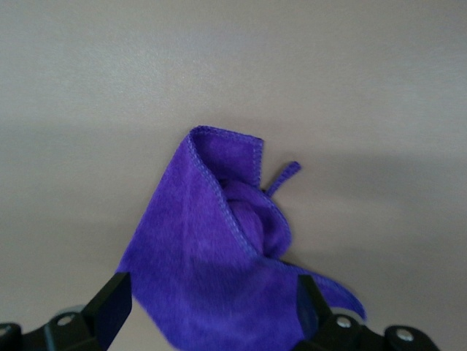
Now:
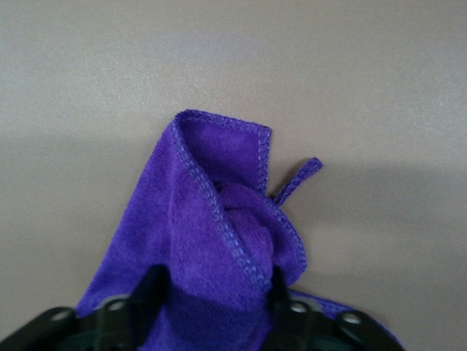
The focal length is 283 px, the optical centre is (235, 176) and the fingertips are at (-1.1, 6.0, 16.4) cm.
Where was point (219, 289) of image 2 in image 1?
[223, 257]
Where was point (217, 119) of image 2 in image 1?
[222, 133]
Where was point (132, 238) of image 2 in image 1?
[153, 220]
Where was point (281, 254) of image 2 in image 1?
[273, 232]
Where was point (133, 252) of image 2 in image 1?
[154, 231]
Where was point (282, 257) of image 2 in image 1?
[274, 234]
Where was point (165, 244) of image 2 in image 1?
[179, 225]
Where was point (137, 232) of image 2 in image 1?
[157, 216]
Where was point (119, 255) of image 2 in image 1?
[143, 233]
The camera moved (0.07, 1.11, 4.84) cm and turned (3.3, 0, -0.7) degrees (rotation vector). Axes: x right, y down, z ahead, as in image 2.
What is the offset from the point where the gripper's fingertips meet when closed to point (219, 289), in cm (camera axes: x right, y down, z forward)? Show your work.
Same point in image 1: (223, 257)
Lens distortion: small
Corrected for the turn = (223, 257) rotated by (-3.3, 0, 0.7) degrees = (222, 275)
Parallax in y = 275 − 289 = -14 px
Pixels from centre = 275 − 176 = 99 px
Depth = (focal length × move down − pixels from centre × move ahead) / parallax = (283 × 1.11 − 99 × 4.84) / (-14) = (314.13 − 479.16) / (-14) = -165.03 / (-14) = 11.8 cm
Right of the camera = (x − centre x) × depth / focal length = (219 − 235) × 11.8 / 283 = -0.7 cm
Down from the camera = (y − centre y) × depth / focal length = (289 − 176) × 11.8 / 283 = 4.7 cm
From the fingertips = (right, down, depth) − fingertips = (-0.7, 4.7, 11.8) − (-1.1, 6.0, 16.4) = (0.4, -1.3, -4.6) cm
Is that point where the fingertips would close? maybe
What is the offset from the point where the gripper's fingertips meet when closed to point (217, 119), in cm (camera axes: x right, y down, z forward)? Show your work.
Same point in image 1: (222, 133)
Lens distortion: small
Corrected for the turn = (222, 133) rotated by (-3.3, 0, 0.7) degrees = (223, 149)
Parallax in y = 149 − 119 = 30 px
Pixels from centre = 149 − 176 = -27 px
Depth = (focal length × move down − pixels from centre × move ahead) / parallax = (283 × 1.11 − (-27) × 4.84) / 30 = (314.13 − (-130.68)) / 30 = 444.81 / 30 = 14.8 cm
Right of the camera = (x − centre x) × depth / focal length = (217 − 235) × 14.8 / 283 = -0.9 cm
Down from the camera = (y − centre y) × depth / focal length = (119 − 176) × 14.8 / 283 = -3.0 cm
From the fingertips = (right, down, depth) − fingertips = (-0.9, -3.0, 14.8) − (-1.1, 6.0, 16.4) = (0.2, -9.0, -1.6) cm
Is that point where the fingertips would close? no
